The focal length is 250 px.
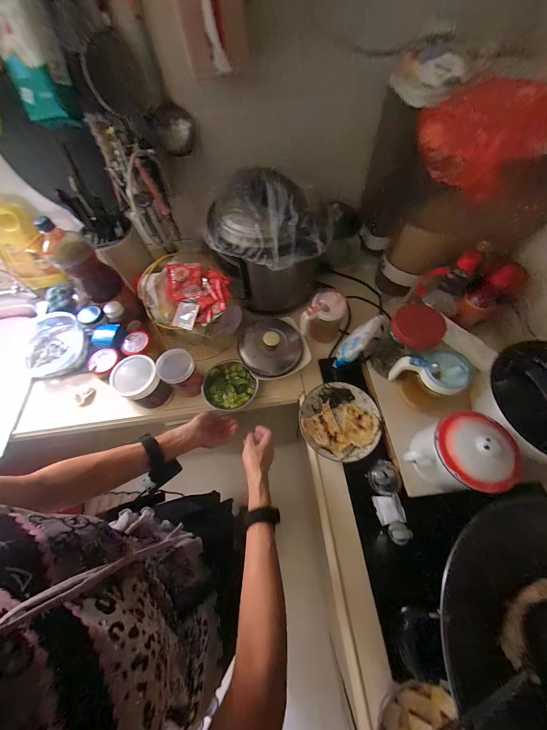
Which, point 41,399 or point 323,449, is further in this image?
point 41,399

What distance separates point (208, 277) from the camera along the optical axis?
59.9cm

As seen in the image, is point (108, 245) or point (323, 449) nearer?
point (323, 449)

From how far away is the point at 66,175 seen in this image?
560mm

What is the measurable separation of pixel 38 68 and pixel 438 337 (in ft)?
2.709

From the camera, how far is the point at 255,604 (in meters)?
0.325

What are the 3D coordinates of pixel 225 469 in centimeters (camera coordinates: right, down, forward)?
(-22.5, 49.2, 118.1)

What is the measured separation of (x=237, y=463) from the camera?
3.930 ft

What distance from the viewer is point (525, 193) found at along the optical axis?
0.474 meters

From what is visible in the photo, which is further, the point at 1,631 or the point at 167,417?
the point at 167,417

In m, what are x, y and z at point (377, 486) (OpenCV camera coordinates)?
(0.215, 0.251, 0.515)

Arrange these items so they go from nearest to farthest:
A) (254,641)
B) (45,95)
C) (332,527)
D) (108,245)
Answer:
(254,641) < (45,95) < (108,245) < (332,527)

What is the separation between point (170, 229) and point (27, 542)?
26.08 inches

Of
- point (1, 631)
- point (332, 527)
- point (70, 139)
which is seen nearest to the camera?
point (1, 631)

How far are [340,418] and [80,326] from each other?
2.566ft

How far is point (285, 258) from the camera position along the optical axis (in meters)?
0.547

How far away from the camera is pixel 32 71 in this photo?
1.357ft

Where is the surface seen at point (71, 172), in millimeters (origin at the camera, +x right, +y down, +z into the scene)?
(-447, -425, 553)

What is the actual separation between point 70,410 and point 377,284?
0.907 metres

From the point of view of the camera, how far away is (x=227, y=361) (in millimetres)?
673

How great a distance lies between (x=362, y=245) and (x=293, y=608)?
1.539 metres

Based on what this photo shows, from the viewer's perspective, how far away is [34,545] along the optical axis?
0.196 metres

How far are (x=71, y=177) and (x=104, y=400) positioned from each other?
20.64 inches
